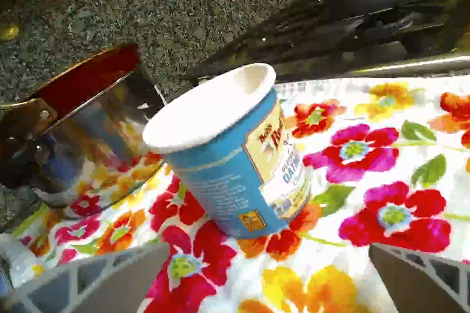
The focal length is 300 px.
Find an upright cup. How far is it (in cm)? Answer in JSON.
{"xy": [235, 151], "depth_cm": 15.1}
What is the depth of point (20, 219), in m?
0.421
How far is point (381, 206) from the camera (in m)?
0.168
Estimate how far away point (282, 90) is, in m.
0.359
